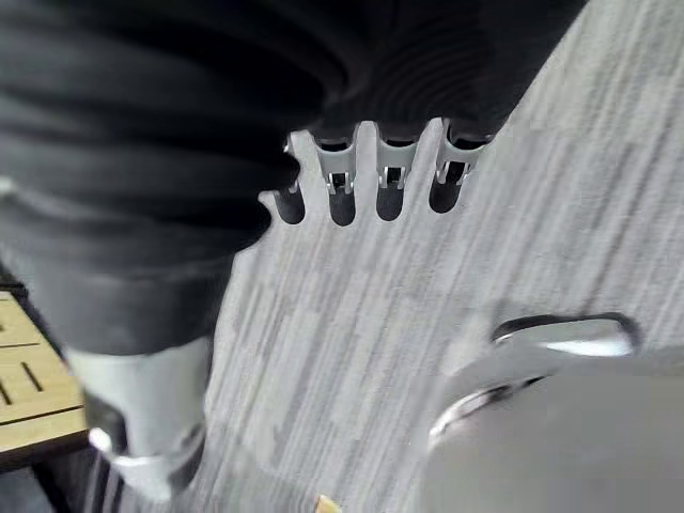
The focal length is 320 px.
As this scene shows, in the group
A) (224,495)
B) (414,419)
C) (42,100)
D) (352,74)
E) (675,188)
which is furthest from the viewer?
(224,495)

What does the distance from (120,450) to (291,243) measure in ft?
2.46

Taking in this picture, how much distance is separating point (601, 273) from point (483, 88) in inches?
21.81

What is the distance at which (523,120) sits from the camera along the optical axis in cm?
55.4

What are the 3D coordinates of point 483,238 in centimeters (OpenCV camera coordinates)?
(26.8, -5.4, 57.6)

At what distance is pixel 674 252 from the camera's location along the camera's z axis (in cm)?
44.6

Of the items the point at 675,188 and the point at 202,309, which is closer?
the point at 202,309

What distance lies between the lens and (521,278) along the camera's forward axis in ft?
1.76

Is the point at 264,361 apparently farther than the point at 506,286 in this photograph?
Yes

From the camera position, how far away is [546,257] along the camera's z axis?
1.714 feet

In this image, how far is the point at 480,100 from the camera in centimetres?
8.3

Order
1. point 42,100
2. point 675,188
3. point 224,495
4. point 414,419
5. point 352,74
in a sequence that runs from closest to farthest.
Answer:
1. point 42,100
2. point 352,74
3. point 675,188
4. point 414,419
5. point 224,495

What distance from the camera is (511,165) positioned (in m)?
0.56

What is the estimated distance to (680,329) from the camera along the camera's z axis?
17.19 inches

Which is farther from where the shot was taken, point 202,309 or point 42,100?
point 202,309

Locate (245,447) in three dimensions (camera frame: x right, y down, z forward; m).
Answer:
(-0.233, 0.472, 0.853)

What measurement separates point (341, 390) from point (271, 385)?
0.678 ft

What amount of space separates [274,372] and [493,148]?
69.0 cm

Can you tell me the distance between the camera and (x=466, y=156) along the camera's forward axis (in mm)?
130

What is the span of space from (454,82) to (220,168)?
59 mm

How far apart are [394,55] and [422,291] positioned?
0.59 metres

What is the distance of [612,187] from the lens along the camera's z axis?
1.593ft

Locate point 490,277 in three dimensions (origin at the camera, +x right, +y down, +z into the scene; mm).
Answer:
(275, 15, 567)
